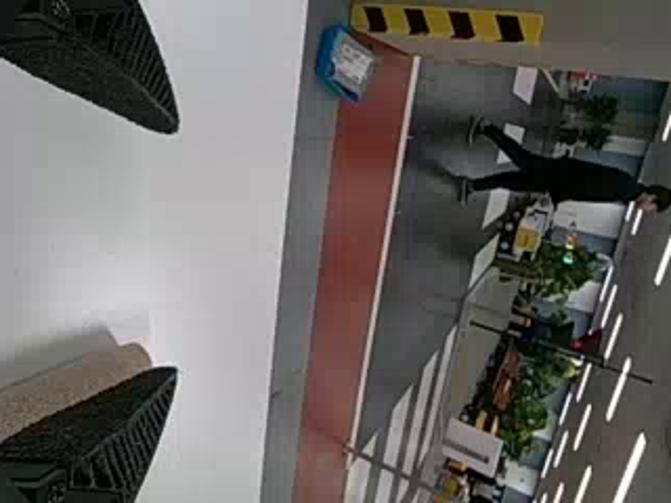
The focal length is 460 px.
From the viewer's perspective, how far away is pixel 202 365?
425 millimetres

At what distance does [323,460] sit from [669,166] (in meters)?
9.527

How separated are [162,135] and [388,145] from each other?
2.497 meters

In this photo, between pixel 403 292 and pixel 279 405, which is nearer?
pixel 279 405

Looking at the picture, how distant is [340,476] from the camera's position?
3555mm

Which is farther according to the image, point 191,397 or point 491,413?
point 491,413

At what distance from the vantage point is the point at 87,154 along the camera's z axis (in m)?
0.284

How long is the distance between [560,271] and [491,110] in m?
4.499

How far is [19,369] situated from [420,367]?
5161mm

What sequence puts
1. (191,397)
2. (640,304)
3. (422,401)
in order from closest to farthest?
(191,397)
(422,401)
(640,304)

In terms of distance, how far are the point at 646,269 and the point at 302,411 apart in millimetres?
8398

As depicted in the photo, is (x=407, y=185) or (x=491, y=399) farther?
(x=491, y=399)

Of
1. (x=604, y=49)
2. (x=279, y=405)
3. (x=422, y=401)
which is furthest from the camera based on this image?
(x=422, y=401)

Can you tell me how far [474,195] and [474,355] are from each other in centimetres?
414.6

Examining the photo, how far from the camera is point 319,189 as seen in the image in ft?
6.990

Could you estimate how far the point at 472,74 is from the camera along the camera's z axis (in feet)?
13.133

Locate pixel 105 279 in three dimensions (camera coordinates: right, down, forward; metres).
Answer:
(-0.157, 0.019, 0.320)

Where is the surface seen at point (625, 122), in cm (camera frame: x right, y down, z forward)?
(828.0, -368.4, 1241.4)

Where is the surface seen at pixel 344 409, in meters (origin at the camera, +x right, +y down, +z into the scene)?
(0.072, 1.133, 3.254)

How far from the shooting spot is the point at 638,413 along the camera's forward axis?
622.3cm

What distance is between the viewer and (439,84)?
3.269 metres

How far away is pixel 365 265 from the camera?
2891mm

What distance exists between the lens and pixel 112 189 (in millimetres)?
305
